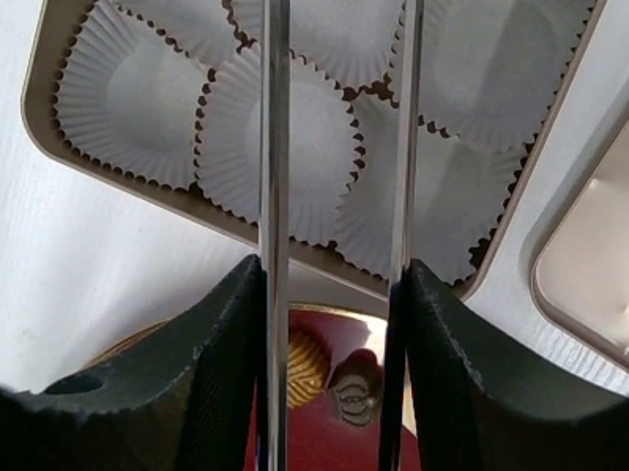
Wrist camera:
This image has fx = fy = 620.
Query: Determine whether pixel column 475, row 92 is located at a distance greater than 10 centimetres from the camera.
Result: yes
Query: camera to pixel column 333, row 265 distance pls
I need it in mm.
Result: 235 millimetres
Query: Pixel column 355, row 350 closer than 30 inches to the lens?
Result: yes
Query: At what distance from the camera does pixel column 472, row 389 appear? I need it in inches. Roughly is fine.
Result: 3 inches
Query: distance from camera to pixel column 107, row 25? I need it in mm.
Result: 253 millimetres
